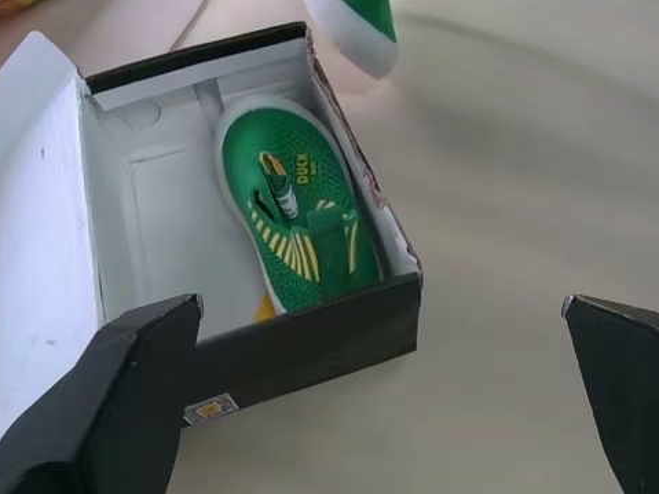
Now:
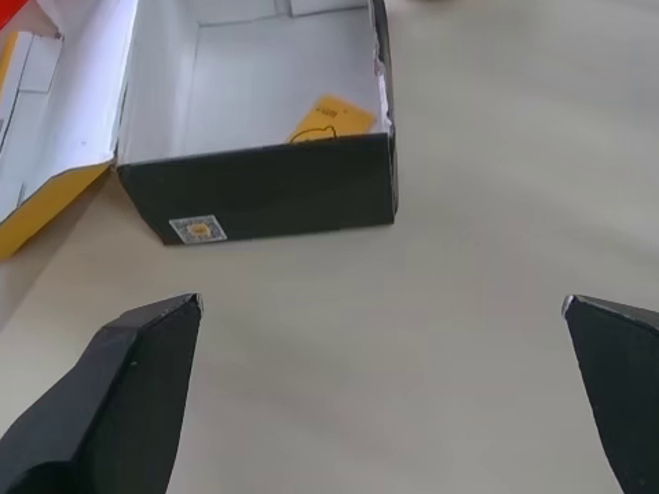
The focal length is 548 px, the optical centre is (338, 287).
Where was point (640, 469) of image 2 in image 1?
on the gripper
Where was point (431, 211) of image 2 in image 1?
hidden
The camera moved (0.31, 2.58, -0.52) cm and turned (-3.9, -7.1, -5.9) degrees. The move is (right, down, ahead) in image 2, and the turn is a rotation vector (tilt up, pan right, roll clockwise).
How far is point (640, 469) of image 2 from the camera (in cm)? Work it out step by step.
Same point in image 1: it moves with the camera, so can't triangulate
Estimated depth ~ 8.0 cm
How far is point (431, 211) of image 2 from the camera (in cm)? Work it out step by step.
Same point in image 1: hidden, so can't triangulate
Estimated depth ~ 27.4 cm
